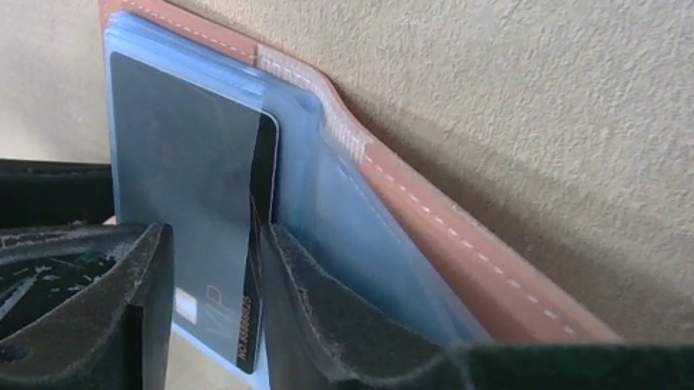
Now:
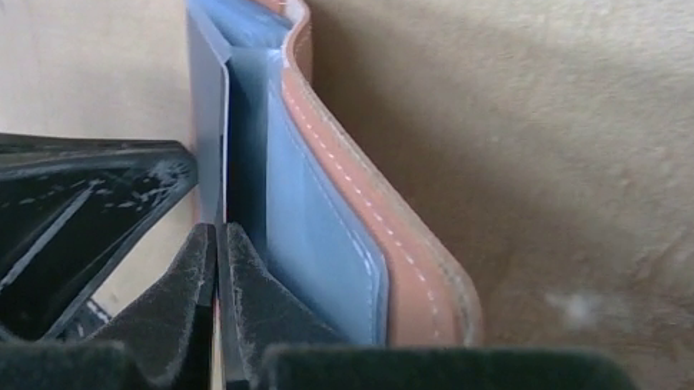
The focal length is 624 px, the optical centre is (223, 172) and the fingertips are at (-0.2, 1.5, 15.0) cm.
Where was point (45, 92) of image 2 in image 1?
out of view
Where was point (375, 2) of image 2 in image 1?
[391, 102]
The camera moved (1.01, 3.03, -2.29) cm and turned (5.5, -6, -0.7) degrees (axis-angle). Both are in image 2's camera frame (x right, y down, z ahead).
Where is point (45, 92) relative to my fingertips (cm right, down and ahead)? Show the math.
Same point in image 1: out of view, so can't triangulate
Estimated depth ≈ 34.1 cm
Right of the camera = (x − centre x) × depth / focal length = (45 − 223) × 34.1 / 624 = -9.7 cm
Down from the camera = (y − centre y) × depth / focal length = (92 − 172) × 34.1 / 624 = -4.4 cm
Offset = (right, down, depth) − fingertips = (-9.7, -4.4, 34.1) − (-0.2, 1.5, 15.0) = (-9.5, -5.9, 19.1) cm
If I closed now, would that point be between the fingertips? no
